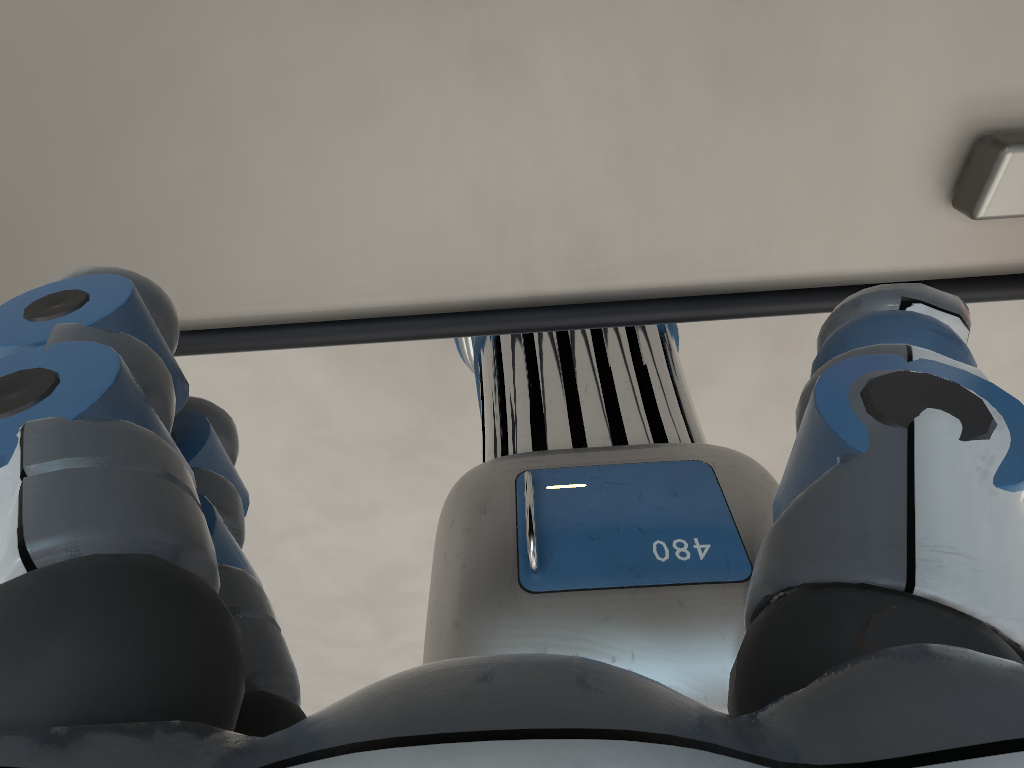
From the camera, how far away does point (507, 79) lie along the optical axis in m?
0.309

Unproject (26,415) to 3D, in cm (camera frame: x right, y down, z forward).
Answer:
(-5.5, 0.4, 6.4)

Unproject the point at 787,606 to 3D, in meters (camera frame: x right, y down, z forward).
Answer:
(0.029, 0.024, 0.060)

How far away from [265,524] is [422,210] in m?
1.813

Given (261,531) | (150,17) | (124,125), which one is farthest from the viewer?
(261,531)

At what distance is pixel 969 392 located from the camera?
0.244ft

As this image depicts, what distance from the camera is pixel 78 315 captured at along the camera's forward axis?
84mm

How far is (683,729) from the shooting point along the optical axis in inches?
1.37

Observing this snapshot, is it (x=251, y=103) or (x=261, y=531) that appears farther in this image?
(x=261, y=531)

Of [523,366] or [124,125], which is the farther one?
[523,366]

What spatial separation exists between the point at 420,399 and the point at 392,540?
0.659 meters

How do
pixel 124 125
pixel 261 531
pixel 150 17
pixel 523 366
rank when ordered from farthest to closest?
pixel 261 531, pixel 523 366, pixel 124 125, pixel 150 17

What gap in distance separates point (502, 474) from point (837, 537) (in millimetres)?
485

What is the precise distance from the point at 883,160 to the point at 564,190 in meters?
0.192

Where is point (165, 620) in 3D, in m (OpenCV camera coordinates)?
(-0.029, 0.020, 0.047)

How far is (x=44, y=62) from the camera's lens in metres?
0.300

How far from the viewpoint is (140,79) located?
0.305 m

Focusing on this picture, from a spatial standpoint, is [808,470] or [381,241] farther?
[381,241]

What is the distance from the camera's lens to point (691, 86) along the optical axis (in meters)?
0.313

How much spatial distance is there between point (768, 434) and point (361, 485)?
1251 millimetres

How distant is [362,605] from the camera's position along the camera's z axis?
2.216 meters

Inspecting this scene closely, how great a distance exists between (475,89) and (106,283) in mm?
268

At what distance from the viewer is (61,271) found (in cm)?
37.5
